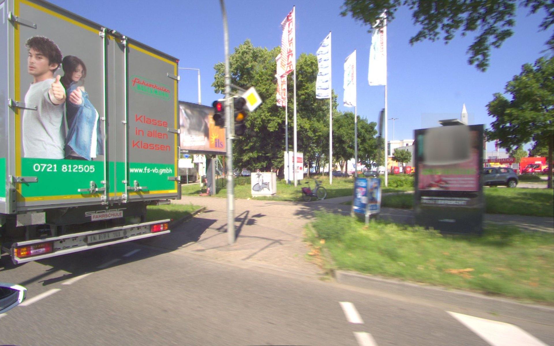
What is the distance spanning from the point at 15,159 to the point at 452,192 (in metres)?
7.72

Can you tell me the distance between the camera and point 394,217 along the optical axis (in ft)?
29.0

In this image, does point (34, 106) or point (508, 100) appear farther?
point (508, 100)

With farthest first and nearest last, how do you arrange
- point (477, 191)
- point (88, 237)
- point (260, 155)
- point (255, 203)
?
point (260, 155) → point (255, 203) → point (88, 237) → point (477, 191)

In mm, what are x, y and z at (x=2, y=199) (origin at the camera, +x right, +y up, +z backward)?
(-3481, -261, -3585)

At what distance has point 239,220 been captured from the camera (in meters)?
8.86

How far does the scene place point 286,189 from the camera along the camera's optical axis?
58.6ft

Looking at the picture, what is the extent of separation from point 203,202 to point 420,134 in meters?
9.75

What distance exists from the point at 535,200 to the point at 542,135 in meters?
6.89

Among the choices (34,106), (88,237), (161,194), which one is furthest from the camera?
(88,237)

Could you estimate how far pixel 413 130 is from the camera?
21.9ft

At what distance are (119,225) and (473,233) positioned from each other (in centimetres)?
771

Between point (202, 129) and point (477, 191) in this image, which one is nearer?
point (477, 191)

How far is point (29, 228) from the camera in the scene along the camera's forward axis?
15.7 feet

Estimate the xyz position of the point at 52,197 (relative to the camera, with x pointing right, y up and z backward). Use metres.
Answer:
(-2.77, -0.23, -3.49)

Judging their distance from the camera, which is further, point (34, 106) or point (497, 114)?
point (497, 114)

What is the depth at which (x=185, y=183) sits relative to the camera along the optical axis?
5347 mm

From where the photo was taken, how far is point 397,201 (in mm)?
11149

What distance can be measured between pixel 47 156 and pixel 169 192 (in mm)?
1773

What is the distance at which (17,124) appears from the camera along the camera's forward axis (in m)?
3.17

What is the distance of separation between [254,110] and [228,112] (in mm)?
648

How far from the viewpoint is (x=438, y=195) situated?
6593mm

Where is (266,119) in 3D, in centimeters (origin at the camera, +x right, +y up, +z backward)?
(-153, 815, -4110)
